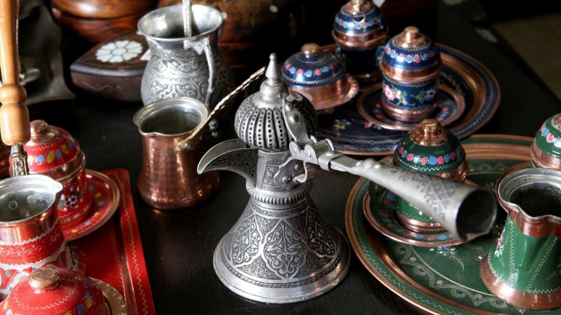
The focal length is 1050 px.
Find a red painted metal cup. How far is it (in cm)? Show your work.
Position in the image: (61, 168)
Edges: (39, 120), (83, 220)
Apparent size = √((83 - 39)² + (220 - 120)²) = 109 px
True size ≈ 9.7 cm
Depth = focal length × true size / apparent size = 1050 × 9.7 / 109 = 93.4 cm
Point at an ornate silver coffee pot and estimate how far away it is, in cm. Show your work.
Position in the image: (287, 208)
Edges: (197, 170), (493, 217)
Apparent size = √((493 - 197)² + (217 - 170)²) = 300 px
True size ≈ 23.7 cm
Depth = focal length × true size / apparent size = 1050 × 23.7 / 300 = 83.0 cm
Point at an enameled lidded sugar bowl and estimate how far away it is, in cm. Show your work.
Position in the image: (428, 161)
Edges: (414, 231), (437, 121)
Apparent size = √((437 - 414)² + (231 - 121)²) = 112 px
True size ≈ 9.6 cm
Depth = focal length × true size / apparent size = 1050 × 9.6 / 112 = 90.0 cm
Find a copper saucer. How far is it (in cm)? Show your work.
Position in the image: (395, 226)
Edges: (362, 204), (468, 241)
Apparent size = √((468 - 362)² + (241 - 204)²) = 112 px
True size ≈ 9.8 cm
Depth = focal length × true size / apparent size = 1050 × 9.8 / 112 = 91.9 cm
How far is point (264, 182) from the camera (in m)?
0.839
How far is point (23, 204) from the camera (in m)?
0.853
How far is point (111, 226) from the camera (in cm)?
96.2
